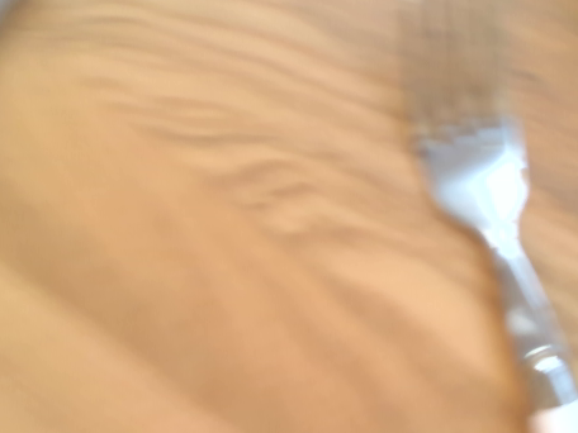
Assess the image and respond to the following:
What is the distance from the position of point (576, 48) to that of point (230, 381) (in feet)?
0.429

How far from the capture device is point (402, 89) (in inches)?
8.30

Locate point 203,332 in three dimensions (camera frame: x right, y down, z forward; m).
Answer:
(-0.023, 0.031, 0.206)

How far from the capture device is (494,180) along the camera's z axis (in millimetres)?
208

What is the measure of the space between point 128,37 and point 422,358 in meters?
0.118

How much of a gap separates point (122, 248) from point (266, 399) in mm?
56

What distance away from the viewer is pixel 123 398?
0.673 feet

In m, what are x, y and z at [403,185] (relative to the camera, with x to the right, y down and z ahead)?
(0.031, -0.008, 0.210)

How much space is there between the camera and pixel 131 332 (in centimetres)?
20.5

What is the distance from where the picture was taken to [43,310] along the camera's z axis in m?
0.206

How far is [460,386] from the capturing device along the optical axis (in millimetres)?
206

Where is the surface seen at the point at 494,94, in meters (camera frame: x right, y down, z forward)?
(0.056, -0.033, 0.210)

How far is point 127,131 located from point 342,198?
6.1cm

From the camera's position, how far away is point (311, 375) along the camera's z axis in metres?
0.205

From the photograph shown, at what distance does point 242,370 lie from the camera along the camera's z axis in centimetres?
20.5

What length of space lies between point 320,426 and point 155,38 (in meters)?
0.114

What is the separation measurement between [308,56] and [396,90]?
0.084 feet

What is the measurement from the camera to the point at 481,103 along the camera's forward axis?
210 mm
